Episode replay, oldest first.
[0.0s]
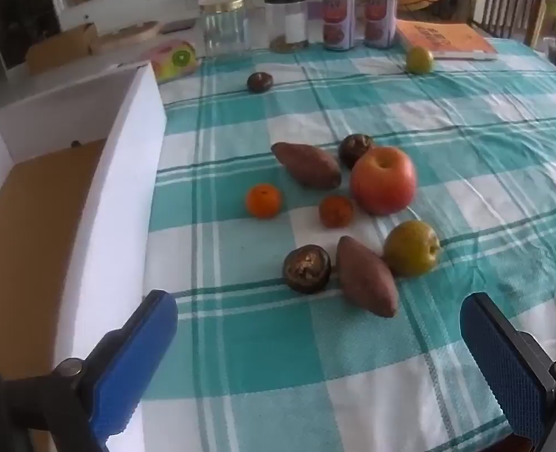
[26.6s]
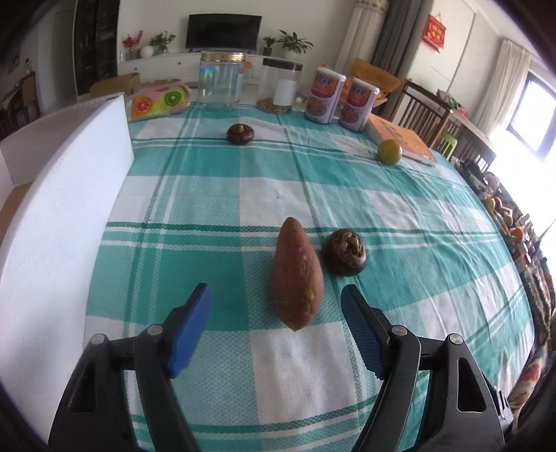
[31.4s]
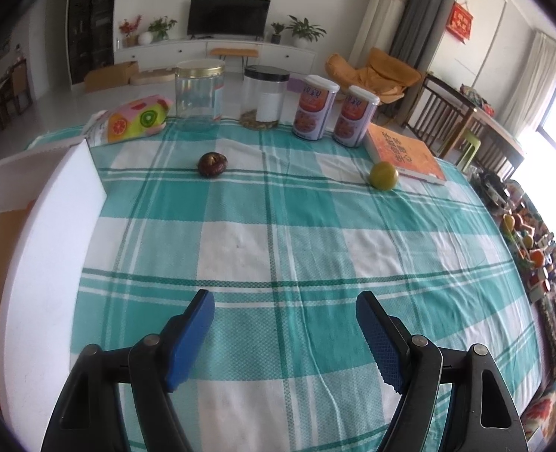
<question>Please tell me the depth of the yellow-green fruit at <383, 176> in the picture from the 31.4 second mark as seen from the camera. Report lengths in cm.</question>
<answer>Measured from the camera, the yellow-green fruit at <383, 176> in the picture from the 31.4 second mark is 34.5 cm away.</answer>
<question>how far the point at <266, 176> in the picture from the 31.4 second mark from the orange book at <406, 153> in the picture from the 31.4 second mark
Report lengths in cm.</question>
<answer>The distance of the point at <266, 176> in the picture from the 31.4 second mark from the orange book at <406, 153> in the picture from the 31.4 second mark is about 33.0 cm.</answer>
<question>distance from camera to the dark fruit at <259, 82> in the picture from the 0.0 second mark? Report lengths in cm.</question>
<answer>From the lens, the dark fruit at <259, 82> in the picture from the 0.0 second mark is about 50.3 cm away.</answer>
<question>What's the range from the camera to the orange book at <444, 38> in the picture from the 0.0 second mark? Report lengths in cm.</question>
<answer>The scene depth at the orange book at <444, 38> in the picture from the 0.0 second mark is 57.4 cm.</answer>
